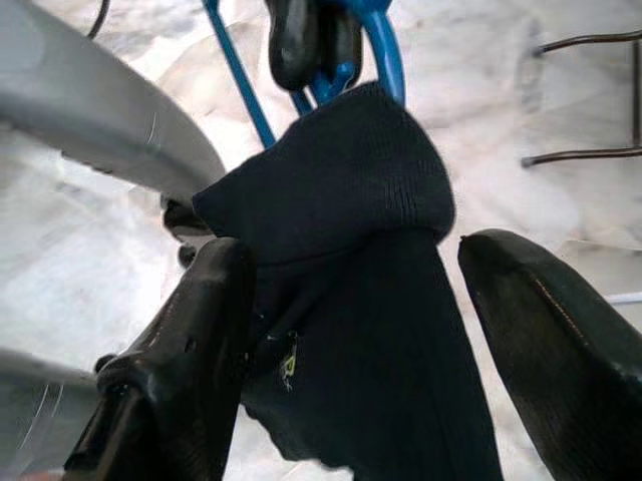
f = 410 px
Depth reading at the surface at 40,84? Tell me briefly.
It's 10.4 inches away.
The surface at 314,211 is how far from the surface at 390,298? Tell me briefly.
I get 1.5 inches.
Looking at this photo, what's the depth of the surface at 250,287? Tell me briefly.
It's roughly 3.6 inches from the lens.
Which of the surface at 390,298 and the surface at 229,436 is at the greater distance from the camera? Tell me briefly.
Probably the surface at 390,298.
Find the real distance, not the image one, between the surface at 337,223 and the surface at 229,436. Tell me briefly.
I get 2.4 inches.
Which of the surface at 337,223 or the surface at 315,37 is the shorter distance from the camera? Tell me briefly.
the surface at 337,223
